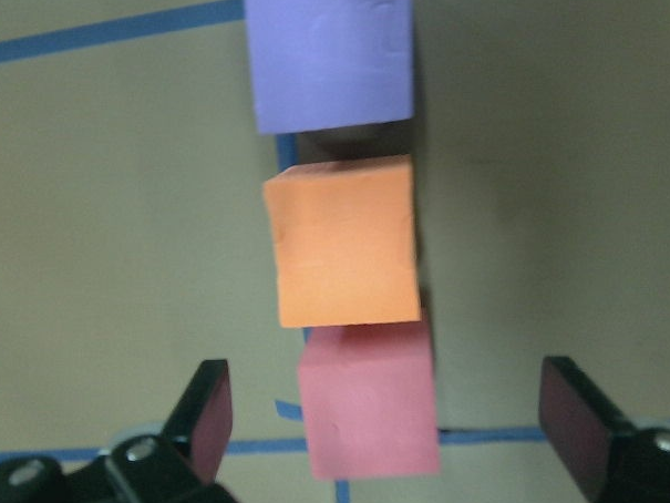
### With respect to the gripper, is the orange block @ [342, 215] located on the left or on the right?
left

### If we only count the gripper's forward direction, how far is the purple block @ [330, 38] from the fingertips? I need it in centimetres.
5.0 centimetres

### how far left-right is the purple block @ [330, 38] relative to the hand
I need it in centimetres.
left 1.9 centimetres

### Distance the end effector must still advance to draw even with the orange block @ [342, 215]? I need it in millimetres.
44 millimetres

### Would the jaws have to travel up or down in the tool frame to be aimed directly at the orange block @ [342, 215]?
up

